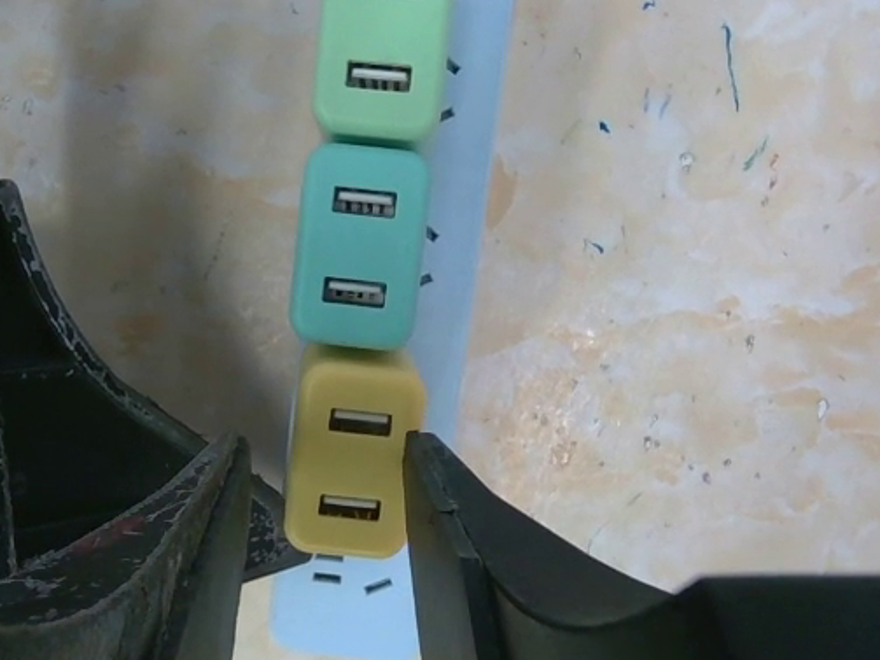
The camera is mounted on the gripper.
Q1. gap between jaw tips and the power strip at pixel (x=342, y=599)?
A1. Approximately 0.079 meters

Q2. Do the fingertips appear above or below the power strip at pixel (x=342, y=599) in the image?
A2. Above

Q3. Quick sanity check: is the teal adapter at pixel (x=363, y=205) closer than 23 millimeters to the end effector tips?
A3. No

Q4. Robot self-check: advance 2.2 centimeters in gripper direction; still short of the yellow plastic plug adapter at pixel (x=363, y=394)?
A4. No

